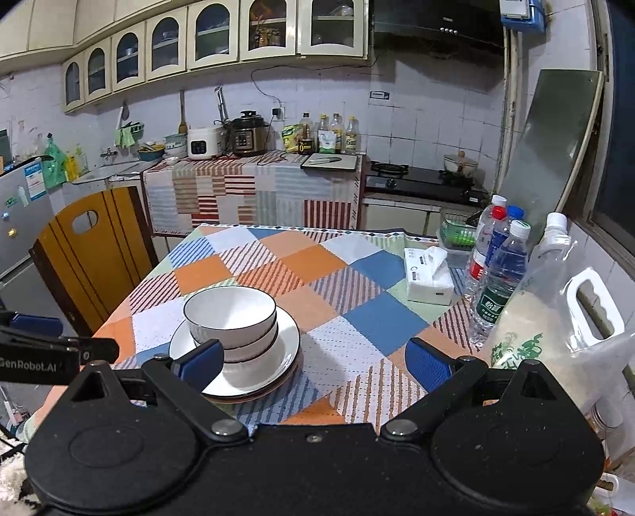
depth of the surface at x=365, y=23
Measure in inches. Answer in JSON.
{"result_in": 43.6}
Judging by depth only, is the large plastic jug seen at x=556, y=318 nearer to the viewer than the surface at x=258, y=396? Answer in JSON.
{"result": true}
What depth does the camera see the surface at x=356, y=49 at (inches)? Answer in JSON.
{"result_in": 46.9}
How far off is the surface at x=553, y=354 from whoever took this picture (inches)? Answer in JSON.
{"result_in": 9.6}
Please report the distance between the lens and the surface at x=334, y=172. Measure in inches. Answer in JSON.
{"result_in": 56.8}
